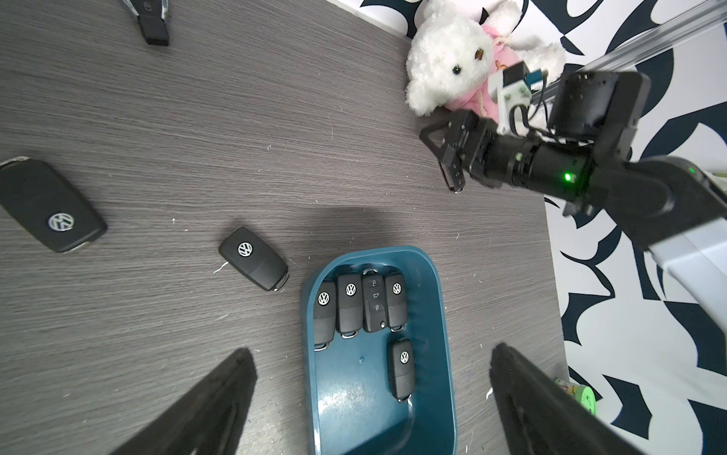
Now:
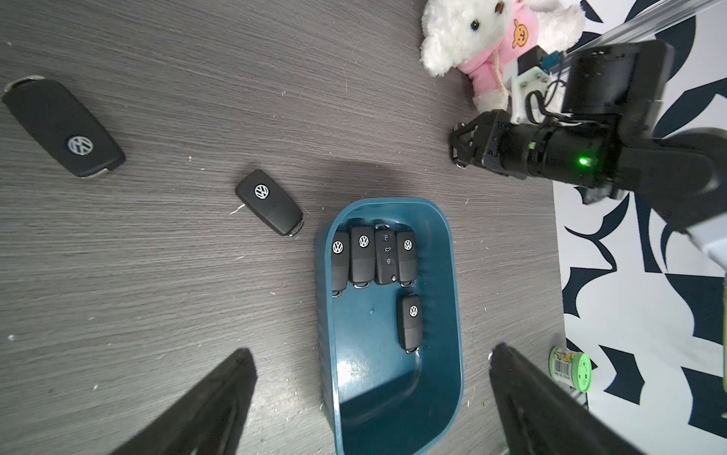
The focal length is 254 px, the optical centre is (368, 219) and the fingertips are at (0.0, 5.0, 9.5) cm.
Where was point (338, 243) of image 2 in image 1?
[324, 294]
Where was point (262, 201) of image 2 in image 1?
[245, 258]
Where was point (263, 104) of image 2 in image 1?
[249, 159]
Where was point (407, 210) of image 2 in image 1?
[394, 256]
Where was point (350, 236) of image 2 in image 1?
[336, 286]
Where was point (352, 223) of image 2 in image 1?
[339, 271]
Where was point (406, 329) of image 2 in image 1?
[397, 377]
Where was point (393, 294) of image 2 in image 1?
[383, 340]
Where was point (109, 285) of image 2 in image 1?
[87, 358]
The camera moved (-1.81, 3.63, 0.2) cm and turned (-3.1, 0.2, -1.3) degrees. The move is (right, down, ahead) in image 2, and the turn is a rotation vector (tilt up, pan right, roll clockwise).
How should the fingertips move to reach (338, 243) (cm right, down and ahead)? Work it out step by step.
Same point in image 1: (324, 294)
Lens distortion: small, but non-square pixels can throw off triangulation
Depth ≈ 27.7 cm
Right of the camera ≈ -3.3 cm
Down from the camera ≈ 2.4 cm
From the fingertips = (right, down, depth) - fingertips = (-3.3, 2.4, 27.7) - (0.0, 5.0, 9.5) = (-3.3, -2.6, 18.2) cm
Would the fingertips close on that exact spot? no
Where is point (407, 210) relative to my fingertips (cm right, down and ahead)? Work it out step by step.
Same point in image 1: (394, 256)
Lens distortion: small, but non-square pixels can throw off triangulation
Depth ≈ 30.4 cm
Right of the camera = (x - centre x) * depth / focal length = (407 - 368) * 30.4 / 254 = 4.7 cm
Down from the camera = (y - centre y) * depth / focal length = (210 - 219) * 30.4 / 254 = -1.1 cm
From the fingertips = (right, down, depth) - fingertips = (4.7, -1.1, 30.4) - (0.0, 5.0, 9.5) = (4.7, -6.1, 20.9) cm
Would the fingertips close on that exact spot? no
